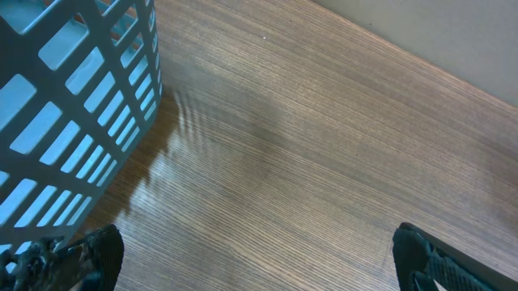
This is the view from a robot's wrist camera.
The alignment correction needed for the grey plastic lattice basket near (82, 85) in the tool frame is 3.8 inches left and 1.5 inches up.
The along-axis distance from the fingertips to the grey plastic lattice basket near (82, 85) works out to 2.9 inches.
